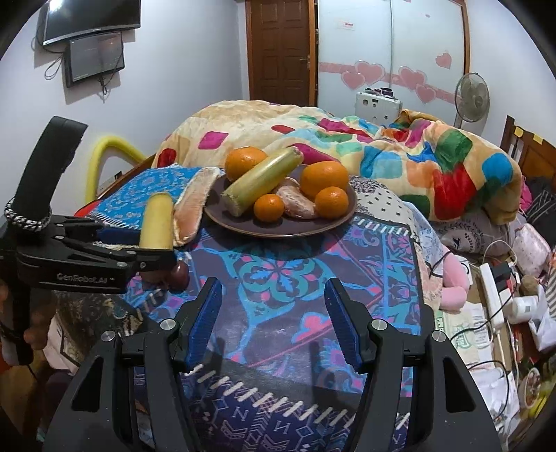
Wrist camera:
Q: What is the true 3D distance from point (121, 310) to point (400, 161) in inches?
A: 25.6 inches
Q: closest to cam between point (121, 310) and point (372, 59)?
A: point (121, 310)
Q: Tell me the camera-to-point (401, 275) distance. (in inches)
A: 7.0 inches
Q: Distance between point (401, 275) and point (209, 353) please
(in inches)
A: 7.2 inches
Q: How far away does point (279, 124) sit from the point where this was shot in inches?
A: 27.0 inches
